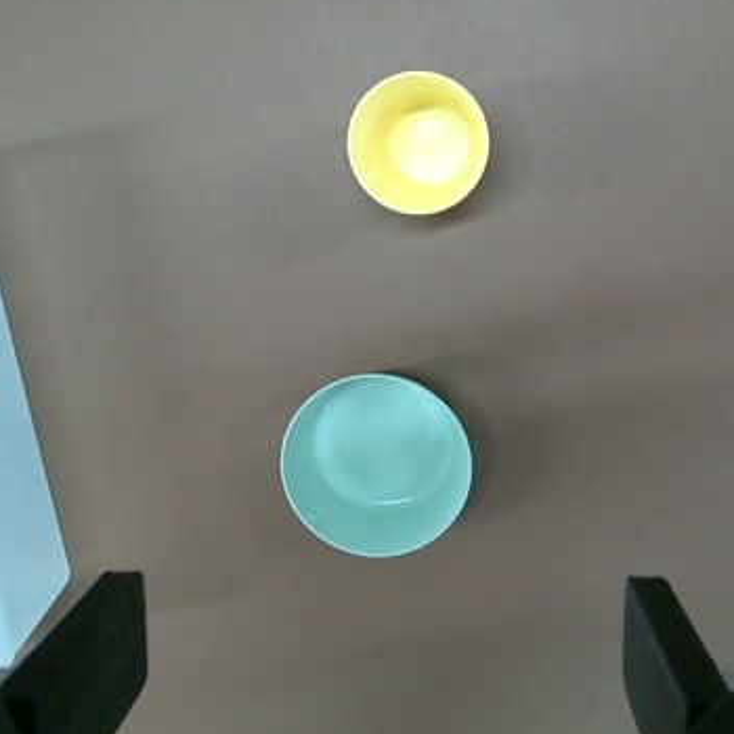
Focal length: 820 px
Question: Looking at the picture, what's the actual width of the bowl near [376, 451]?
[a] 5.6 centimetres [b] 12.3 centimetres
Answer: b

Question: Estimate the distance between the camera and the bowl near [376, 451].
[a] 29.2 centimetres [b] 102.6 centimetres [c] 54.8 centimetres [d] 192.2 centimetres
Answer: c

